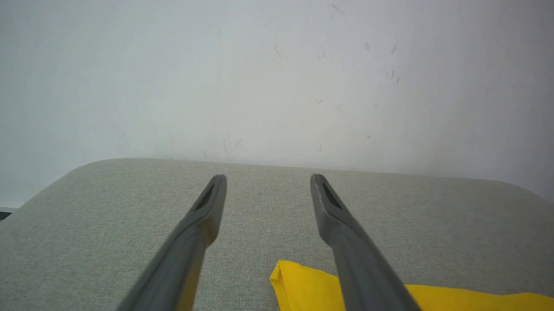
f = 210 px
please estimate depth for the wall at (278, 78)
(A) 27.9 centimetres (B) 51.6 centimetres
(B)
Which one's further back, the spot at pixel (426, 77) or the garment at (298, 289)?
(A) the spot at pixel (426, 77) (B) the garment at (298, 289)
(A)
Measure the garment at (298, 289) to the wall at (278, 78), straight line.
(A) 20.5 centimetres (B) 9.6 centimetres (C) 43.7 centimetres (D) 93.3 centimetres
(C)
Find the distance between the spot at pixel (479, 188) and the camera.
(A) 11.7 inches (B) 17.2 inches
(B)
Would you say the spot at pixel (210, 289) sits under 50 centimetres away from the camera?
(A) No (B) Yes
(B)
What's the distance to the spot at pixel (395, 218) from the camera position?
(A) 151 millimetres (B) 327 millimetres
(B)
